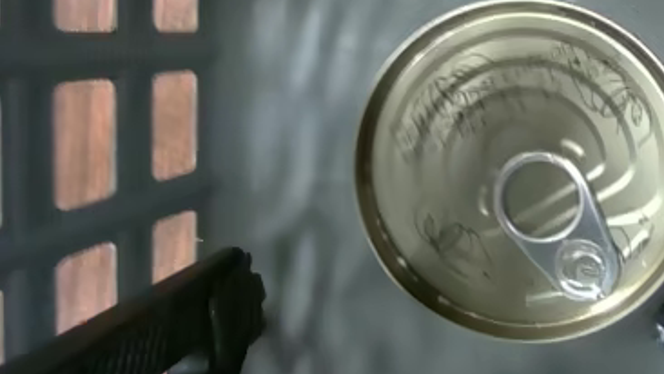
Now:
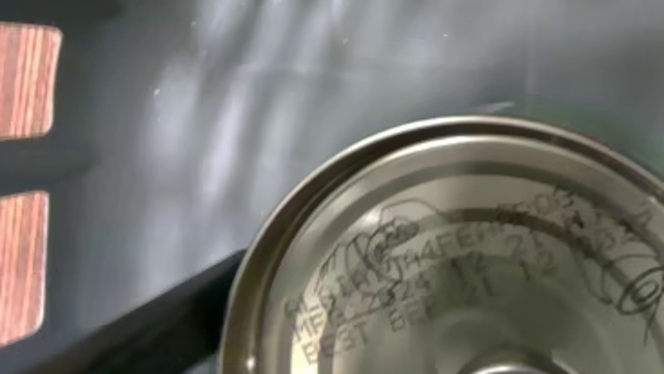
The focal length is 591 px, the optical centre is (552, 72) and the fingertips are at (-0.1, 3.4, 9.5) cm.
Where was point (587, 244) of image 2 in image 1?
[582, 76]
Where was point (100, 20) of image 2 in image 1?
out of view
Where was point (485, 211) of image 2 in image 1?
[520, 59]
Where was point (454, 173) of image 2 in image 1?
[500, 36]
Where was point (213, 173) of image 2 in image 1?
[300, 66]
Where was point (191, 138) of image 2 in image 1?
[282, 41]
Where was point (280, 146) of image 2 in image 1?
[350, 46]
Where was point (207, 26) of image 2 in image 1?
out of view
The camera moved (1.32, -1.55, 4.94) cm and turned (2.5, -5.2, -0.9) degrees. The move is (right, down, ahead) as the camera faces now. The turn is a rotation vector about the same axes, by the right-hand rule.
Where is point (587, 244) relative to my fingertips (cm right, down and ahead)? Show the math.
In image 1: (582, 76)
Lens distortion: small
With the camera's turn undone = (582, 76) rotated by (-2.5, 5.2, 0.9) degrees = (636, 103)
Shift in y = 103 - 244 = -141 px
Pixels from centre = 103 - 72 = 31 px
Depth = (focal length * move down - pixels from centre * move ahead) / shift = (591 * (-1.55) - 31 * 4.94) / (-141) = (-916.05 - 153.14) / (-141) = -1069.19 / (-141) = 7.6 cm
Right of the camera = (x - centre x) * depth / focal length = (587 - 552) * 7.6 / 591 = 0.5 cm
Down from the camera = (y - centre y) * depth / focal length = (244 - 72) * 7.6 / 591 = 2.2 cm
From the fingertips = (right, down, depth) - fingertips = (0.5, 2.2, 7.6) - (-0.1, 3.4, 9.5) = (0.6, -1.2, -1.9) cm
Is that point where the fingertips would close? no
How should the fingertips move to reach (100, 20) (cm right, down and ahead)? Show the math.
In image 1: out of view, so can't triangulate
Estimated depth: about 10.5 cm
Right of the camera: about -8.2 cm
Down from the camera: about -0.9 cm
From the fingertips = (right, down, depth) - fingertips = (-8.2, -0.9, 10.5) - (-0.1, 3.4, 9.5) = (-8.1, -4.3, 1.0) cm
Is that point where the fingertips would close? no
